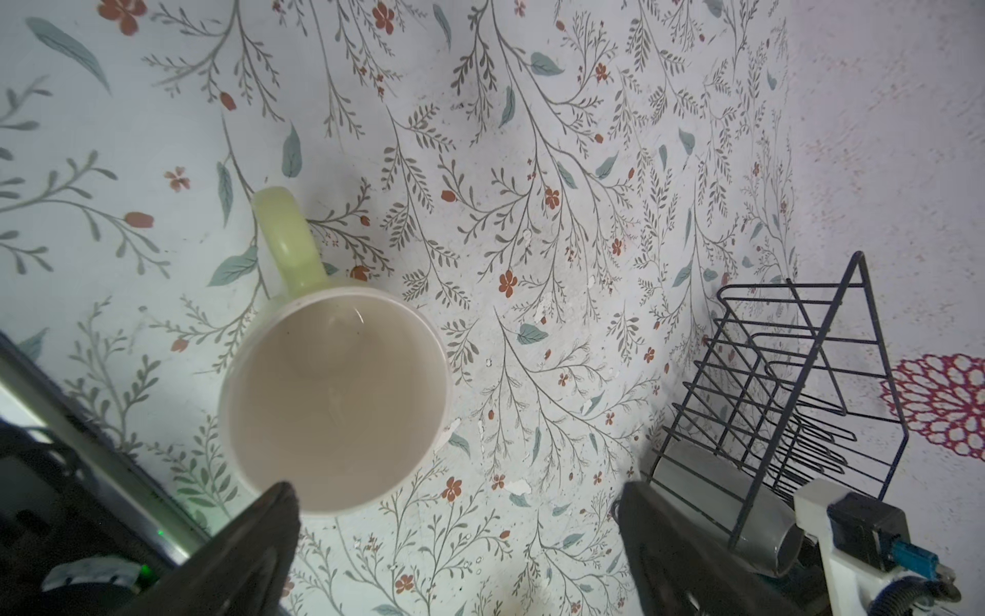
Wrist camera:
Q: Estimate how much forward motion is left before the fingertips draw level with the mug located at column 336, row 386.
a) 2.6 cm
b) 10.7 cm
c) 5.2 cm
d) 21.9 cm
A: b) 10.7 cm
Q: The mug located at column 336, row 386 sideways from the fingers: how far?
a) left: 7.5 cm
b) right: 7.5 cm
A: a) left: 7.5 cm
